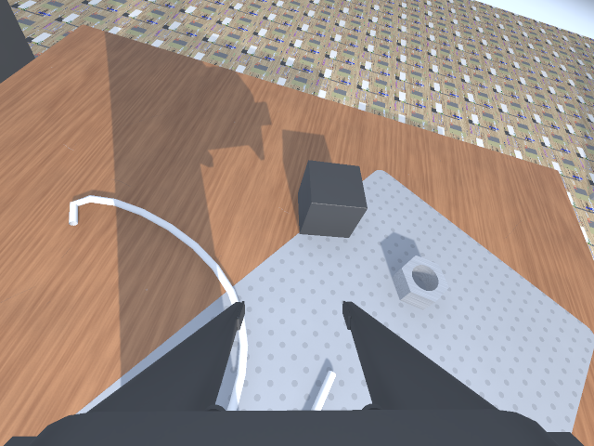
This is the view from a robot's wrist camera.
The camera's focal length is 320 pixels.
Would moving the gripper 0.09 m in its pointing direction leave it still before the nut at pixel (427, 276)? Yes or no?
Yes.

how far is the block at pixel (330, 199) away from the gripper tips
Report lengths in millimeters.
133 mm away.

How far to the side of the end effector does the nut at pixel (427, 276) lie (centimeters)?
12.3 cm right or so.

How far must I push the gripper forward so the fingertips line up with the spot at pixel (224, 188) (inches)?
6.9 in forward.

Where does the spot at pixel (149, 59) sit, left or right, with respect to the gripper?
left

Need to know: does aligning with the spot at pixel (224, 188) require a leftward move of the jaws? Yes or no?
Yes.

